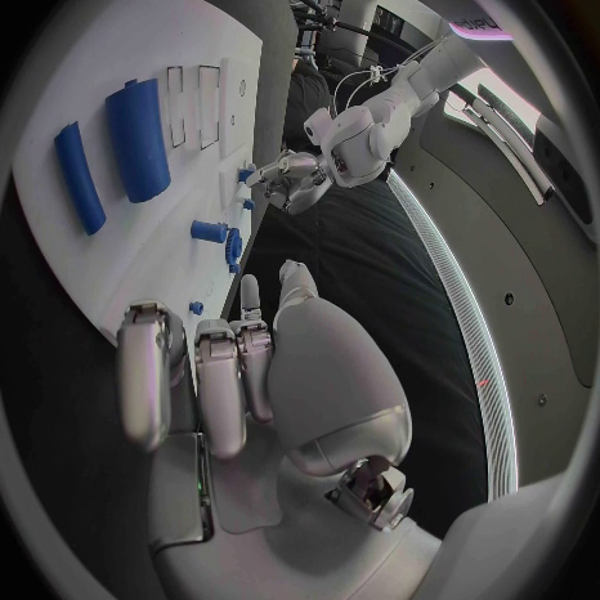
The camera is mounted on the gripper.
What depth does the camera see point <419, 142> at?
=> Approximately 1.822m.
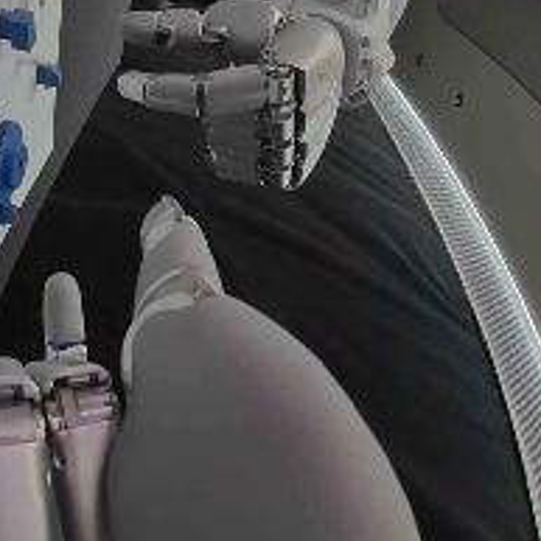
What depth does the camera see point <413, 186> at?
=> Approximately 2.176m.
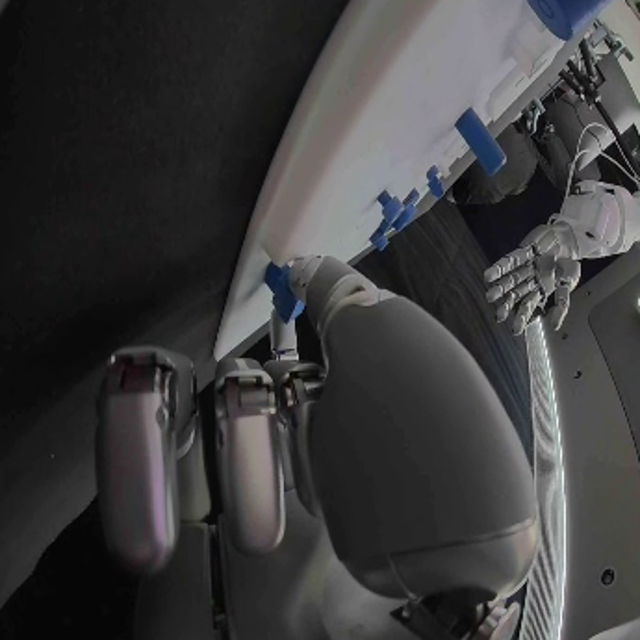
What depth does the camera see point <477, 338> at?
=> Approximately 1.343m.
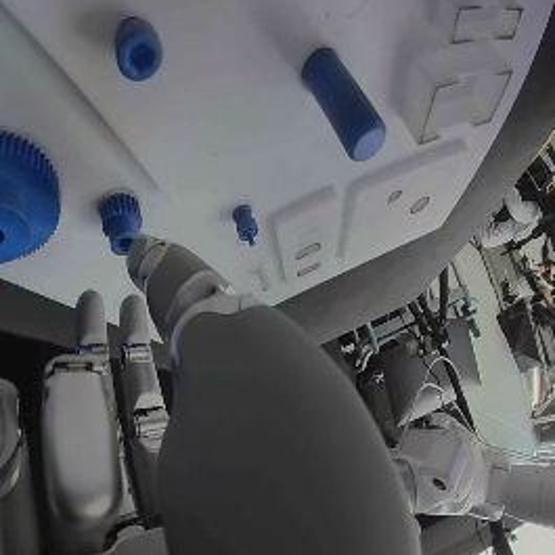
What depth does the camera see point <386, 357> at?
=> Approximately 1.690m.
